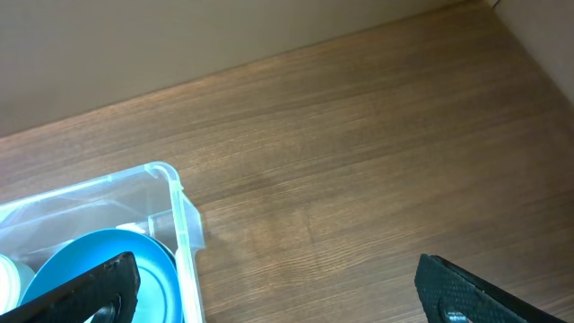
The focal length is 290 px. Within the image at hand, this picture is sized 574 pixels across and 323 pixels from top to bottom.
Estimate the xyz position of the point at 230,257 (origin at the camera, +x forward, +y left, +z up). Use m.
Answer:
(0.414, 0.076, -0.138)

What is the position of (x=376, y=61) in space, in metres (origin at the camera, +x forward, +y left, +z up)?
(0.532, -0.168, 0.182)

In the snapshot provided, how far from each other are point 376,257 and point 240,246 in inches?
7.56

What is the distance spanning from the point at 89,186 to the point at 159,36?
242 millimetres

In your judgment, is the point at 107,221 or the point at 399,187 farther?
the point at 399,187

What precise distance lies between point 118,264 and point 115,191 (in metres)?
0.299

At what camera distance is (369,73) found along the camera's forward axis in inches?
20.61

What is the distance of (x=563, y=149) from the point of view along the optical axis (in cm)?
45.4

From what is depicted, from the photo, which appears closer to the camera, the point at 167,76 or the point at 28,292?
the point at 28,292

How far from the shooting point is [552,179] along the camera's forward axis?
43.7cm

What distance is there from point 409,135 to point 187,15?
15.21 inches

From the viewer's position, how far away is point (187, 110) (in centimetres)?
50.8

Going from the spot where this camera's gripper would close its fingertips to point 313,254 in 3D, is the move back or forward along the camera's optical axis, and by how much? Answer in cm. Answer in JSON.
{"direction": "forward", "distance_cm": 31.6}

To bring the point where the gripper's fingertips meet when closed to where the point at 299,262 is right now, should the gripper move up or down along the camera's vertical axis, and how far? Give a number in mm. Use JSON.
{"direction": "down", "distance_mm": 108}

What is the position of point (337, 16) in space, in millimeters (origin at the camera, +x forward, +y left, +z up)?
(513, -94, 255)

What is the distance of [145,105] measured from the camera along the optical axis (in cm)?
51.6

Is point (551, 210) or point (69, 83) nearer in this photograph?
point (551, 210)

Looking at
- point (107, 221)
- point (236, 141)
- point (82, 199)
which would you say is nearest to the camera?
point (82, 199)

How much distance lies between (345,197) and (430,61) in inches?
12.10

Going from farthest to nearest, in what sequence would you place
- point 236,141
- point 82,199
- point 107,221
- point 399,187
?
point 236,141, point 399,187, point 107,221, point 82,199

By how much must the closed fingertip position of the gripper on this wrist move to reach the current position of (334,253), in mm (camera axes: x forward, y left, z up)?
(315, -71, -96)

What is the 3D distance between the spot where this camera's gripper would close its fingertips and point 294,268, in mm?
331

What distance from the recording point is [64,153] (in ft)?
1.597

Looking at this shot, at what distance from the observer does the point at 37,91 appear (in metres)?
0.448

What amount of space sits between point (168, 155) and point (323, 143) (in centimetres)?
25.5

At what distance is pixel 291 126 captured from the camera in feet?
1.603

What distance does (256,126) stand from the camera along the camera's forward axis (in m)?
0.491
